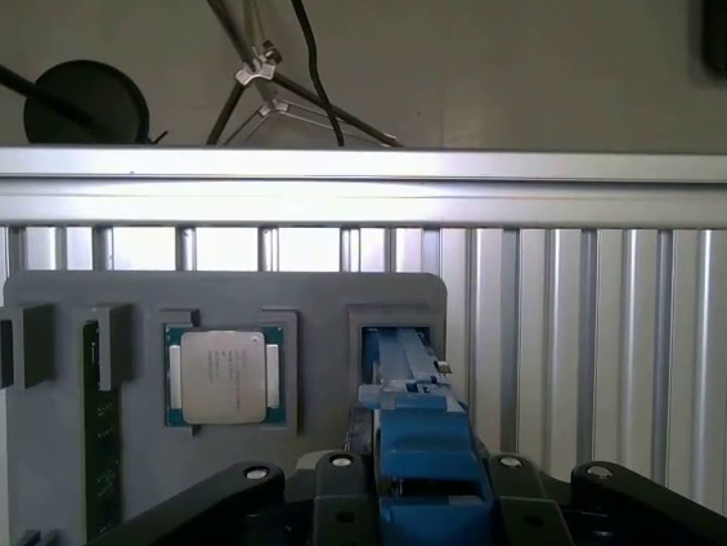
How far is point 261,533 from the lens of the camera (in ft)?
0.327

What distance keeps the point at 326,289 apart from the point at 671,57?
1207 mm

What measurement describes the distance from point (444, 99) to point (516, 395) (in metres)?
0.922

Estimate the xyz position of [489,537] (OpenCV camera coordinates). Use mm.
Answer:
(23, 47, 91)

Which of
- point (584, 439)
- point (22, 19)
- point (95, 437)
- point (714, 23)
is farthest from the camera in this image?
point (714, 23)

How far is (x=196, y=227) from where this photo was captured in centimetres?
24.5

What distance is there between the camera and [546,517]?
84 mm

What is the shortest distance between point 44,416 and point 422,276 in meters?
0.188

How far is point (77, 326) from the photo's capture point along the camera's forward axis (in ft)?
0.712

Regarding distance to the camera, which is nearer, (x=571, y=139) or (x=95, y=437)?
(x=95, y=437)

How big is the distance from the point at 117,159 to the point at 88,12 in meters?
1.005

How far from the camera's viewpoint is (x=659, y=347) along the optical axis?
0.263 metres

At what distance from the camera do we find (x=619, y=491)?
98 millimetres

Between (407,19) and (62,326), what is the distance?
1.028 metres

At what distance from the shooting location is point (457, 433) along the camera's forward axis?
10.9 cm

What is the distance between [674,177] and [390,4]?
95.4cm

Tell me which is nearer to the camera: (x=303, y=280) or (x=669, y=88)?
(x=303, y=280)

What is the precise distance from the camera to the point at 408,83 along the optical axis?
1.063 metres

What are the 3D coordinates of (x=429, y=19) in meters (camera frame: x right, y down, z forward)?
(0.138, -0.533, 1.067)

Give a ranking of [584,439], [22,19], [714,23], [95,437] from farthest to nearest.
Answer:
[714,23]
[22,19]
[584,439]
[95,437]

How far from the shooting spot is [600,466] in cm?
10.9

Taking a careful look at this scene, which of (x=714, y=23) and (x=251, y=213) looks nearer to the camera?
(x=251, y=213)

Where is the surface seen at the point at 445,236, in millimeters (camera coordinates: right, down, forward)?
(41, -18, 254)
